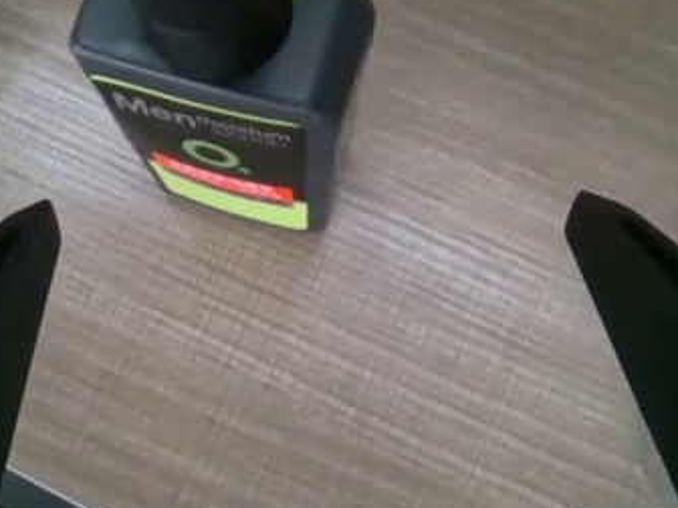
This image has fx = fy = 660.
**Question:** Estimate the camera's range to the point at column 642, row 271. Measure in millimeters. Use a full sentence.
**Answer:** In this image, the depth of the point at column 642, row 271 is roughly 105 millimeters.

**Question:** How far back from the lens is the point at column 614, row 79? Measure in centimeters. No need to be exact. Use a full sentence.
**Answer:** The camera sees the point at column 614, row 79 at a depth of 27 centimeters.

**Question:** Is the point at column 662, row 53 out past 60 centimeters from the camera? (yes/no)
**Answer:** no

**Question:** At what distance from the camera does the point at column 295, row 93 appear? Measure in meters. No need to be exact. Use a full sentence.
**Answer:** Seen from the camera, the point at column 295, row 93 lies at a depth of 0.14 meters.

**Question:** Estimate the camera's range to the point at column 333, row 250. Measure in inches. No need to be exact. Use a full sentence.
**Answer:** The distance from the camera to the point at column 333, row 250 is 10 inches.

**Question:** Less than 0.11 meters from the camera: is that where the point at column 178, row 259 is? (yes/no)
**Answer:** no

